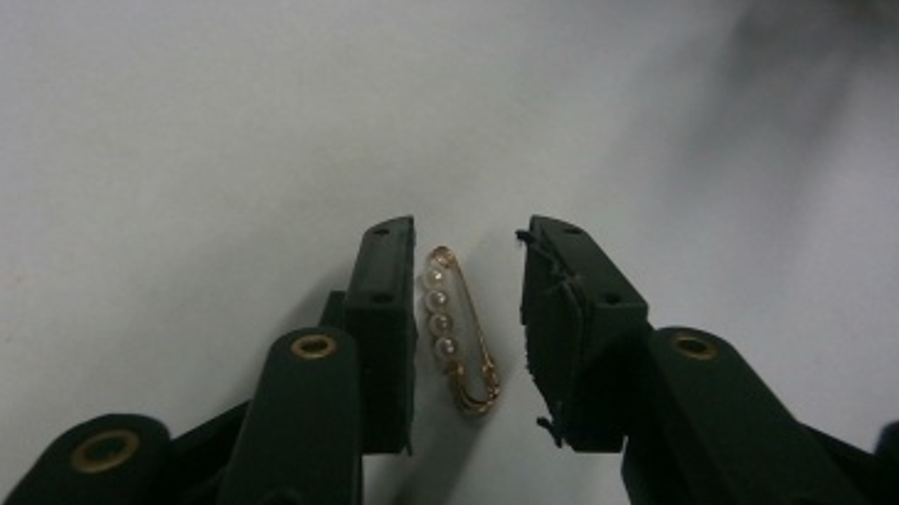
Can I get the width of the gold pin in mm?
approx. 12 millimetres
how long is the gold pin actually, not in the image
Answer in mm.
approx. 37 millimetres
